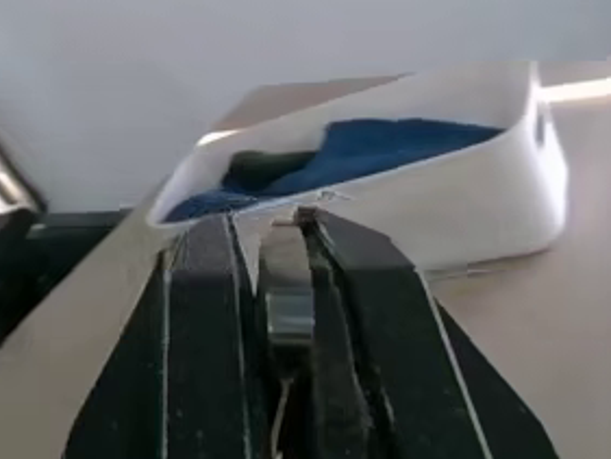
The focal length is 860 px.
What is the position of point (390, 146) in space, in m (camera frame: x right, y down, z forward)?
(0.052, -0.053, 0.550)

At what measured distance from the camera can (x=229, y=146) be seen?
0.661m

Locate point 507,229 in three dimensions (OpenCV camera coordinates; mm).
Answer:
(113, -1, 511)

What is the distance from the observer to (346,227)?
90mm

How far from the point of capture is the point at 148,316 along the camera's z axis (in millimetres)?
75

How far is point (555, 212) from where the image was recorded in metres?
0.517

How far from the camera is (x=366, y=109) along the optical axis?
615 mm

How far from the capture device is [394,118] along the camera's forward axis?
60.4 cm

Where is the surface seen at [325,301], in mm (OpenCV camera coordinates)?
(2, 6, 77)

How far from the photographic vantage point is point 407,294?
77 mm

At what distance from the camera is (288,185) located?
0.576m

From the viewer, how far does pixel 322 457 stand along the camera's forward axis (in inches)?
2.54

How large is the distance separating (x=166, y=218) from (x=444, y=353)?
1.811ft
